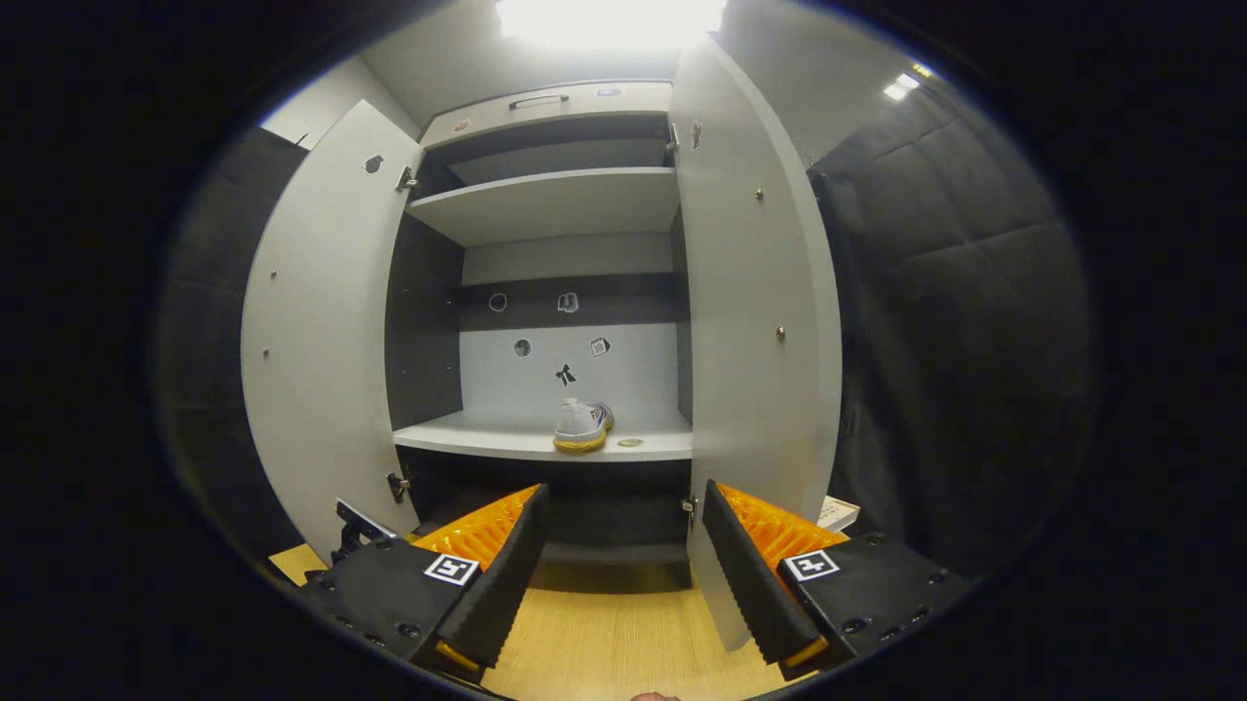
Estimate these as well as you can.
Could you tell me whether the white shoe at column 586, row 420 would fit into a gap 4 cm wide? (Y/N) N
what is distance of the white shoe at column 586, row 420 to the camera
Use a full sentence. The white shoe at column 586, row 420 has a depth from the camera of 38.4 cm.
